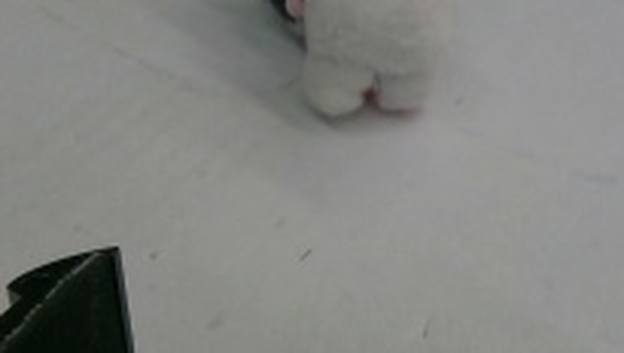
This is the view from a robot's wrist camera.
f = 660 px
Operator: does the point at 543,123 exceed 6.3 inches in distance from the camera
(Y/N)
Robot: Y
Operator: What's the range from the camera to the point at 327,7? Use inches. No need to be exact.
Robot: 8 inches
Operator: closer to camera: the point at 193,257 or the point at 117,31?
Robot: the point at 193,257
